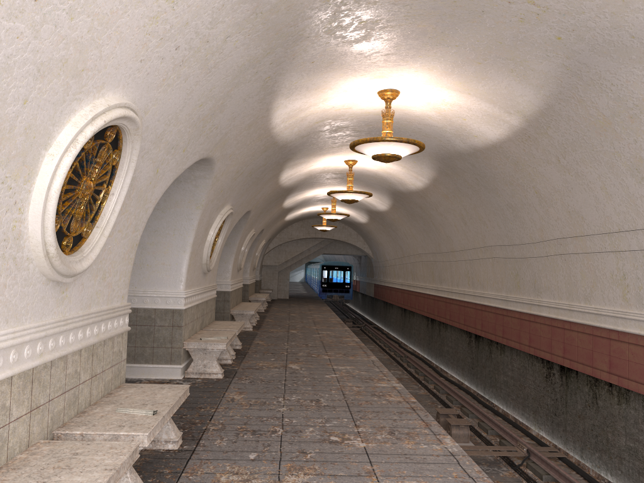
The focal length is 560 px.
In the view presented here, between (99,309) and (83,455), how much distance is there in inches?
56.4

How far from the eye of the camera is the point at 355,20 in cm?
512

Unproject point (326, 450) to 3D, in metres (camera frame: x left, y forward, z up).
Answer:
(-0.04, 4.95, -1.86)

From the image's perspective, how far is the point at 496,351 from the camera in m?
11.3

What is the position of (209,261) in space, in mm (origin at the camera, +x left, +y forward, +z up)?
(1857, 9175, -326)

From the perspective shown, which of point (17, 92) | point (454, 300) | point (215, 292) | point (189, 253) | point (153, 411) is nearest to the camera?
point (17, 92)

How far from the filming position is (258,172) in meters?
9.61

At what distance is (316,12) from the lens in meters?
4.70

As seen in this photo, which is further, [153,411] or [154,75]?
[153,411]

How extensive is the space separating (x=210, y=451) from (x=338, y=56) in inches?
161

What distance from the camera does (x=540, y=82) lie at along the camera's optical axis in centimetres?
598

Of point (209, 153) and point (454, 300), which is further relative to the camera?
point (454, 300)

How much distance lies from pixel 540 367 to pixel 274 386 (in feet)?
15.1

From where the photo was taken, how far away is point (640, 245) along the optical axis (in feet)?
20.8

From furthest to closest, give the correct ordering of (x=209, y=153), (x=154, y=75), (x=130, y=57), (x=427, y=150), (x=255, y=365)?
1. (x=427, y=150)
2. (x=255, y=365)
3. (x=209, y=153)
4. (x=154, y=75)
5. (x=130, y=57)

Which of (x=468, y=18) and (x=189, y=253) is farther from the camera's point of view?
(x=189, y=253)

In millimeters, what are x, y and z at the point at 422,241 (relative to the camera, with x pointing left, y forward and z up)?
(-2922, 16144, 9)

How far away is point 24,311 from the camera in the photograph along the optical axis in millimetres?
3155

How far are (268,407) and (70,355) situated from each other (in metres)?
2.98

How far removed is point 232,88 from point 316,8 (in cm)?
111

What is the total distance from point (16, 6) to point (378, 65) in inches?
188

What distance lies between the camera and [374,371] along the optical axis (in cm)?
886

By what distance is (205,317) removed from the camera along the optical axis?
997 centimetres
